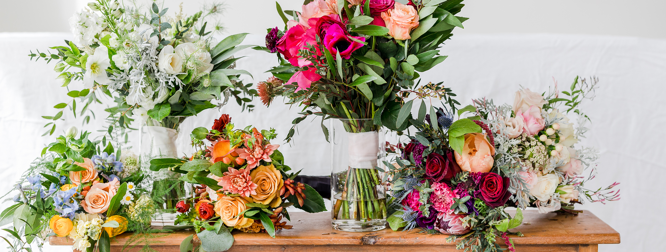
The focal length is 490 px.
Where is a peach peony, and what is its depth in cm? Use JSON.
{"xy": [476, 153], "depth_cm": 80.5}
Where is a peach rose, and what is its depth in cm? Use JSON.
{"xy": [267, 185], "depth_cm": 82.3}
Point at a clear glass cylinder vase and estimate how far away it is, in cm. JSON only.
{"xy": [357, 175], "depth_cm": 86.5}
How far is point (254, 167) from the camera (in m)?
0.827
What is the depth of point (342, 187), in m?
0.880
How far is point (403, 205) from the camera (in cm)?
86.8
